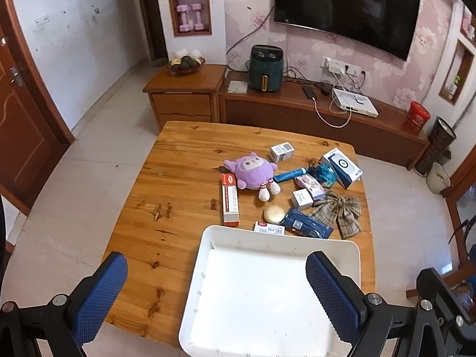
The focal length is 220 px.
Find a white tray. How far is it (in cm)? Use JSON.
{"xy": [253, 309], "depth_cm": 38.0}
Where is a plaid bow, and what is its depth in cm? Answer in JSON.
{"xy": [340, 210], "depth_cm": 48.0}
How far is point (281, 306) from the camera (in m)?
0.38
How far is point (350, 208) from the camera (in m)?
0.48
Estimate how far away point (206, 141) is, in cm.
64.6
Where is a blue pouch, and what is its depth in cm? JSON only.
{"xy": [296, 221], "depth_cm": 46.7}
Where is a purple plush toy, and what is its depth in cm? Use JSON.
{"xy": [253, 172], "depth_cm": 50.6}
